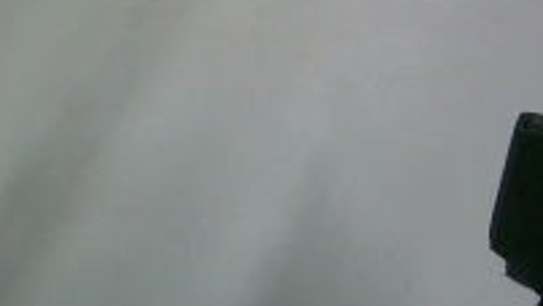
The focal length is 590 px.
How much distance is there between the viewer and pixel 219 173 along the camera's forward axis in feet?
0.68

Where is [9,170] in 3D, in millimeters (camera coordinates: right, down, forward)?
(-95, 7, 201)

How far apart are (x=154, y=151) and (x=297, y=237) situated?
0.06 m

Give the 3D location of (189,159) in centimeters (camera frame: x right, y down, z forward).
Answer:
(-3.0, 0.2, 21.0)

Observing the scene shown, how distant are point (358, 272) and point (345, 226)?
15 mm

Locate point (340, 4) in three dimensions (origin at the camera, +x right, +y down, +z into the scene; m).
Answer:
(0.027, -0.062, 0.248)

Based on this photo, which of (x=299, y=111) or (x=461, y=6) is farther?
(x=461, y=6)

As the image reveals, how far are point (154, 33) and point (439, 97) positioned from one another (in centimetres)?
11.2

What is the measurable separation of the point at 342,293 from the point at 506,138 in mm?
83

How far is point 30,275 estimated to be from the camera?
0.18m

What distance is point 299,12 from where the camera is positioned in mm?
244

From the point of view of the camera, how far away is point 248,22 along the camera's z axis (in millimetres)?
240

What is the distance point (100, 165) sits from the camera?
205 millimetres

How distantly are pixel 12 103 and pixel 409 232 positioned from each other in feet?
0.50

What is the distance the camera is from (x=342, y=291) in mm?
194

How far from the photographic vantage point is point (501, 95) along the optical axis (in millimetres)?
232

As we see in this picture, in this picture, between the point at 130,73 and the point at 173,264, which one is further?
the point at 130,73

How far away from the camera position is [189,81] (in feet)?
0.74

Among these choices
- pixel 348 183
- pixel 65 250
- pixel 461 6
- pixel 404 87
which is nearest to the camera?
pixel 65 250

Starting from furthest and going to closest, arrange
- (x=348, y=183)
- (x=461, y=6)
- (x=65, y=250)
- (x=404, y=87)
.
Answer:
1. (x=461, y=6)
2. (x=404, y=87)
3. (x=348, y=183)
4. (x=65, y=250)

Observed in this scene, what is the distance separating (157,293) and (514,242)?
12.7 cm

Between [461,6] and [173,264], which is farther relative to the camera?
[461,6]

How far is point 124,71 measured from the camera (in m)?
0.23
